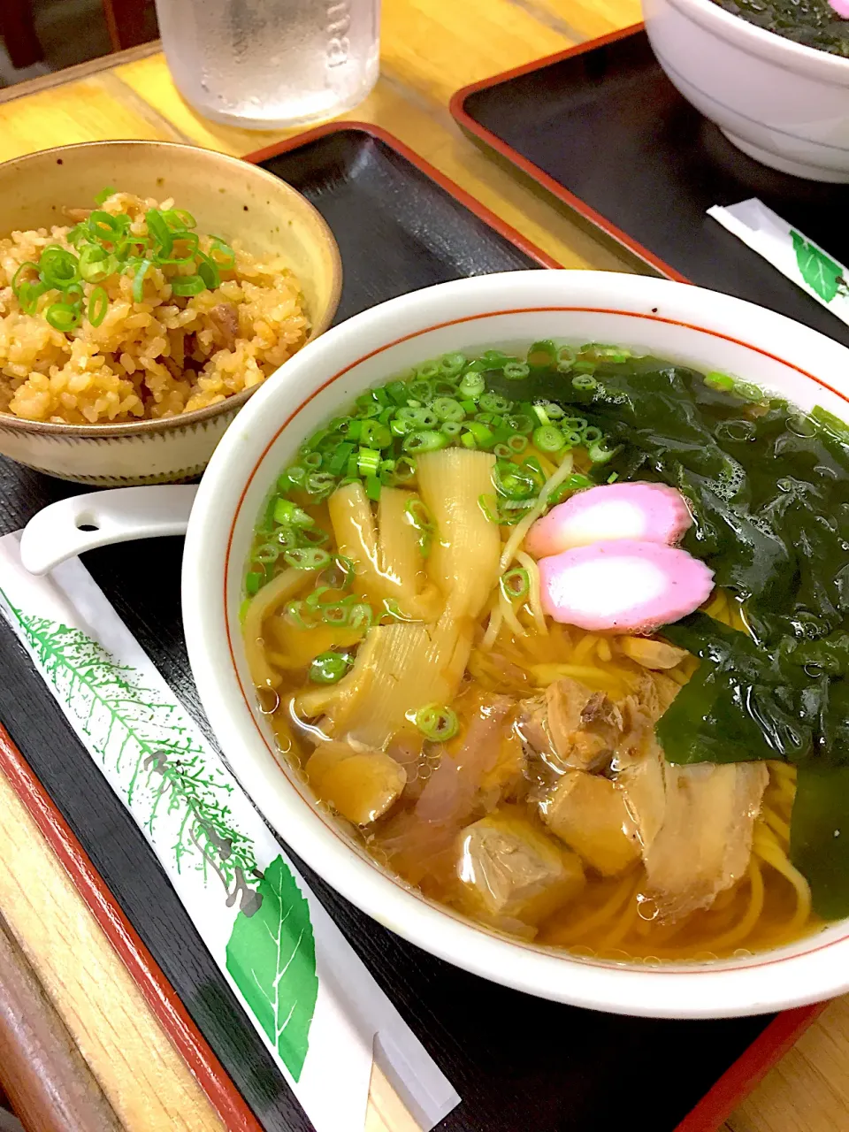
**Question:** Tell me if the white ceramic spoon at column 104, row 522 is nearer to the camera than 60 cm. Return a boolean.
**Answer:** true

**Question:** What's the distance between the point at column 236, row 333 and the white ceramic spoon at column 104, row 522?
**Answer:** approx. 92 mm

